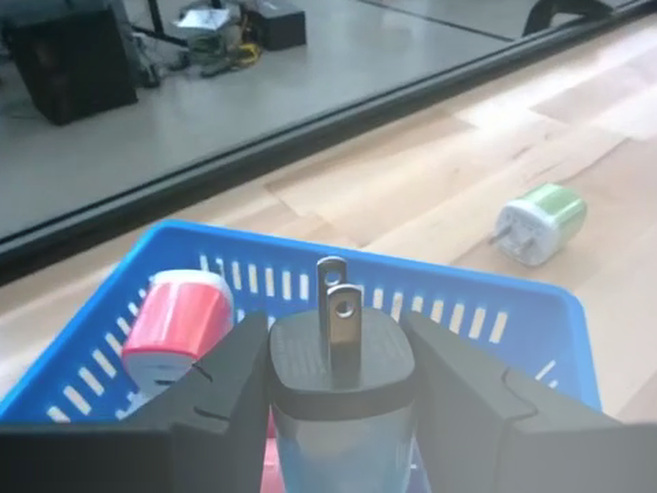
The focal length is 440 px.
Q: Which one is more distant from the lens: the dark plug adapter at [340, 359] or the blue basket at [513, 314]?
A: The blue basket is the farther one.
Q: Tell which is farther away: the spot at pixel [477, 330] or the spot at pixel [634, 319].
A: the spot at pixel [634, 319]
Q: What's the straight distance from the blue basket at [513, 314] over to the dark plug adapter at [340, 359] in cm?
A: Best guess: 9.0 cm.
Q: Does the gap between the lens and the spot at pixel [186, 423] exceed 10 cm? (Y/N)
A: N.
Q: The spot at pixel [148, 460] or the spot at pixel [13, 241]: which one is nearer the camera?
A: The spot at pixel [148, 460] is closer to the camera.
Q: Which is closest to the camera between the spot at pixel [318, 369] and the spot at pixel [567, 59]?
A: The spot at pixel [318, 369] is the nearer one.
